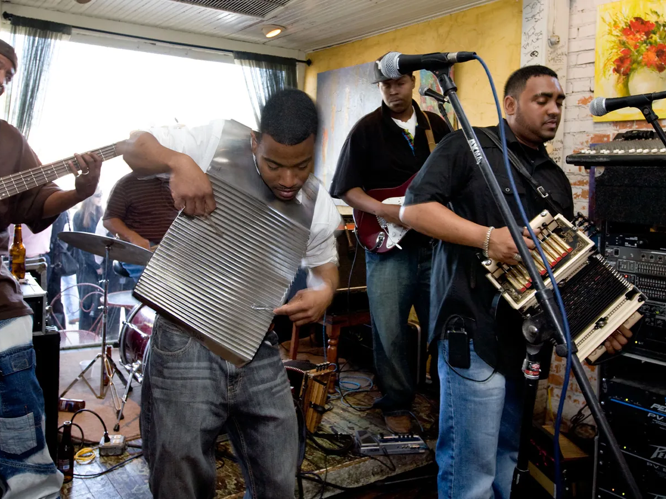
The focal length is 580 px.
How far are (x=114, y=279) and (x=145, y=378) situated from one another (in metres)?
5.57

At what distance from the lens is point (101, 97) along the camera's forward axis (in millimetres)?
6913

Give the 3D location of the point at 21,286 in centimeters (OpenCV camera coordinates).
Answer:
(-186, 22, 349)

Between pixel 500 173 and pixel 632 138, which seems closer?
pixel 500 173

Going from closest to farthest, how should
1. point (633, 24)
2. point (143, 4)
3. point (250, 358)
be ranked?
1. point (250, 358)
2. point (633, 24)
3. point (143, 4)

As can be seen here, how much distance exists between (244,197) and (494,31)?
457 centimetres

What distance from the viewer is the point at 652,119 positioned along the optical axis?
237 cm

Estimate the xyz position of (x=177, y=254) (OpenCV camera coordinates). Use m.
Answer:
(-0.46, 0.01, 1.72)

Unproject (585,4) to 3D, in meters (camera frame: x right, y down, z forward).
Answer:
(1.79, -1.74, 4.13)

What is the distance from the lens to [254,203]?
1799 millimetres

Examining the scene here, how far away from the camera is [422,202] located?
2.22 m

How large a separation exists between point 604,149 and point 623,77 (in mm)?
1274

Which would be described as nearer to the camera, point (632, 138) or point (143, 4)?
point (632, 138)

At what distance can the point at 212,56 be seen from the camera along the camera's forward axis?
25.3ft

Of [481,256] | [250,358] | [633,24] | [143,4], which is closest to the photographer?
[250,358]

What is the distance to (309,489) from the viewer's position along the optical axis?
3.14 meters

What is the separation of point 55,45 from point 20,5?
0.49 meters

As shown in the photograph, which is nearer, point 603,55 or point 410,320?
point 603,55

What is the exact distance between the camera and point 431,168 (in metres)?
2.25

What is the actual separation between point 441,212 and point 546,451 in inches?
71.3

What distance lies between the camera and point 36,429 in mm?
2511

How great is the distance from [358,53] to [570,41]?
11.6 ft

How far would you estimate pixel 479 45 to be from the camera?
223 inches
